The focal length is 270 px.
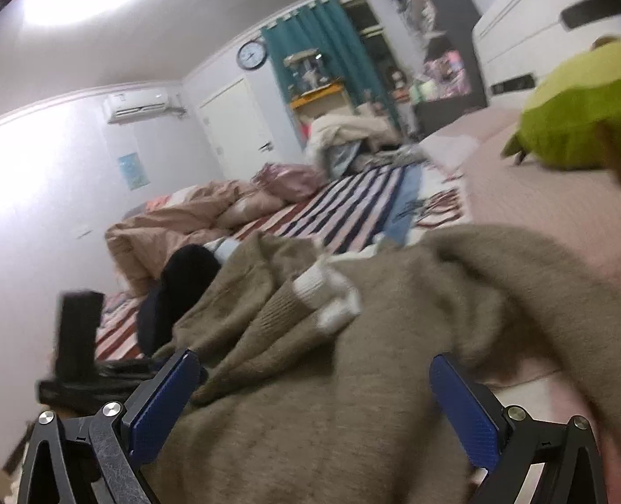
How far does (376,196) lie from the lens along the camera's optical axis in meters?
0.844

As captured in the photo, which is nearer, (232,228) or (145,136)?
(232,228)

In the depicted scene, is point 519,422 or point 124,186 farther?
point 124,186

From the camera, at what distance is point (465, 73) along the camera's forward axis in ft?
3.369

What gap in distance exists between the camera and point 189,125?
3186 millimetres

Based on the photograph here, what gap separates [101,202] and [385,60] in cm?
323.2

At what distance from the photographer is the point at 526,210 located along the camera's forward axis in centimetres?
23.2

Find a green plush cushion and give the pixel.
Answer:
[594,111]

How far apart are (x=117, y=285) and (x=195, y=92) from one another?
2788 millimetres

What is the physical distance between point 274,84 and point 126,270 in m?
2.956

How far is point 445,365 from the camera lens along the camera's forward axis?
9.6 cm

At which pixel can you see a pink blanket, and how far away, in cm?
(541, 204), 21.5 cm

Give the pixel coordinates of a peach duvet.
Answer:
(177,222)

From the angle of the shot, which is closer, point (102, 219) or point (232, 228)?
point (232, 228)

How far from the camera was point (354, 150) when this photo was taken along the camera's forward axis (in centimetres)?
180.7

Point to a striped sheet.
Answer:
[341, 213]

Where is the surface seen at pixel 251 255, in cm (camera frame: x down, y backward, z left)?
(0.6, -43.4, 9.4)

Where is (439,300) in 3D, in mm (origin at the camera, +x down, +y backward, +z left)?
(37, -199, -103)

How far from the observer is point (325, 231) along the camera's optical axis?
2.350 ft

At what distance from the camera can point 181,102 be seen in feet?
10.087

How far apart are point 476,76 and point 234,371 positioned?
1.580m
